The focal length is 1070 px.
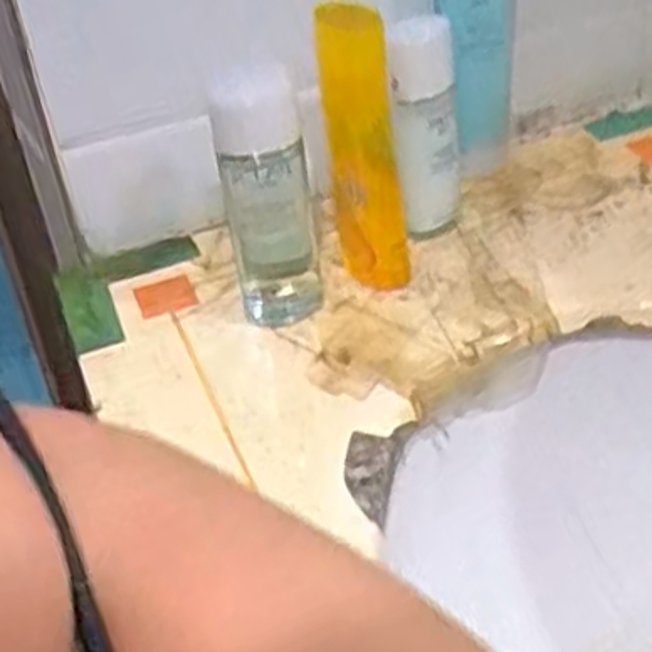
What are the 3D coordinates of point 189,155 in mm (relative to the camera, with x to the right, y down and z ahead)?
(-95, -119, 747)

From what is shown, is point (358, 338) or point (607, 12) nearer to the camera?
point (358, 338)

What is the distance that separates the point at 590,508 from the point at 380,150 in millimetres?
263

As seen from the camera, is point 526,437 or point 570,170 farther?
point 570,170

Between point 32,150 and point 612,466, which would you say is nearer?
point 612,466

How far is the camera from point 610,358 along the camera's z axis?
65.1 cm

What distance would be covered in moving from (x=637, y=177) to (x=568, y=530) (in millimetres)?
258

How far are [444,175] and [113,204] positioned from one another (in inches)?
9.80

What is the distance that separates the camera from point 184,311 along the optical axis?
0.684 metres

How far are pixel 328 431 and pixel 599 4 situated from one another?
449mm

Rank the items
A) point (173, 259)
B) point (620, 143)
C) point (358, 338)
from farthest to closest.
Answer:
point (620, 143) → point (173, 259) → point (358, 338)

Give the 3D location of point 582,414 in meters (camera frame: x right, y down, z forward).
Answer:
(0.161, 0.055, 0.664)

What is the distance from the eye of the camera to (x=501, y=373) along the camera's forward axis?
65.0 centimetres

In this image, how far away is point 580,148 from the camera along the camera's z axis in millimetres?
787

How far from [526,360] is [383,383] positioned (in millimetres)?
102

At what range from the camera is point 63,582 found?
19.8cm

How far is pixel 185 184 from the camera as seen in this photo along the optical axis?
784mm

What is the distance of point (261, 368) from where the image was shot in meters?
0.636

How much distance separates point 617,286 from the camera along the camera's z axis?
2.148 feet

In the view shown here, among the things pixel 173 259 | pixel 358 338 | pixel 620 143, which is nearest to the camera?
pixel 358 338

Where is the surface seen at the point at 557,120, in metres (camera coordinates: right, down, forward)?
(0.179, -0.159, 0.814)

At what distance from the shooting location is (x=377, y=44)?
59.4cm

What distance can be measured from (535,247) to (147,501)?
0.513 metres
